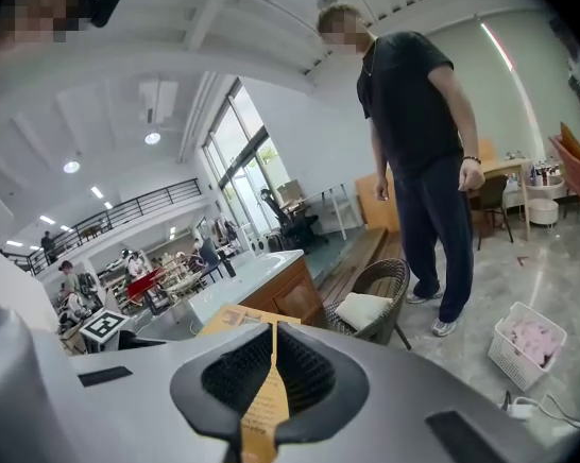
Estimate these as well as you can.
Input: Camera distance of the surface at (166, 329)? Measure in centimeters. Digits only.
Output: 152.0
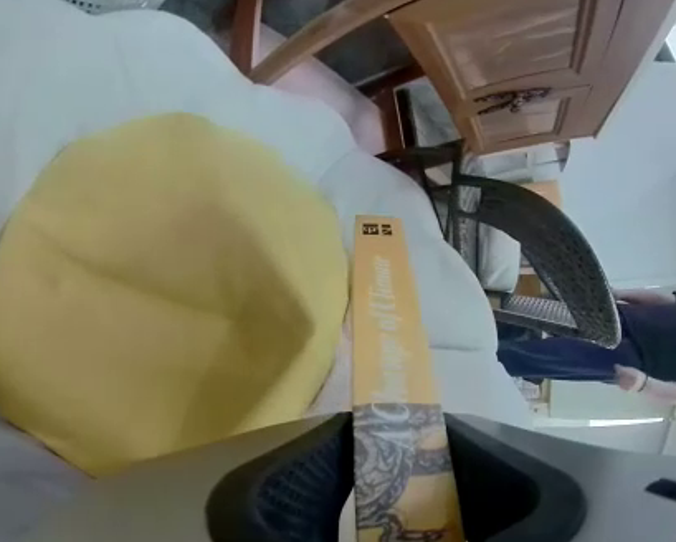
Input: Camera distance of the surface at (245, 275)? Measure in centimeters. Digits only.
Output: 23.1
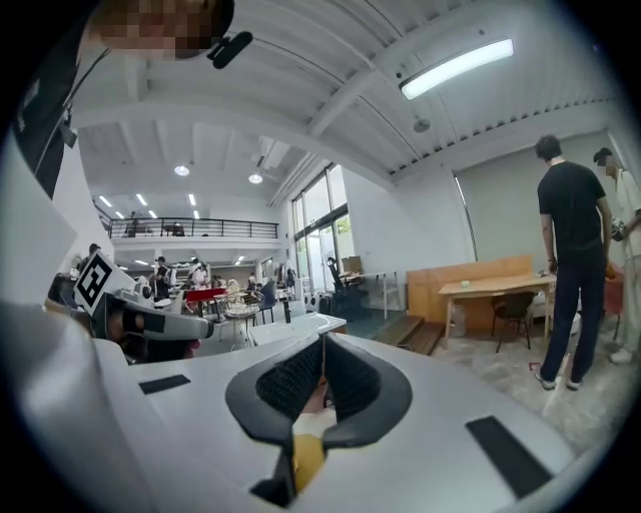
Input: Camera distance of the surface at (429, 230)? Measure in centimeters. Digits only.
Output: 233.5
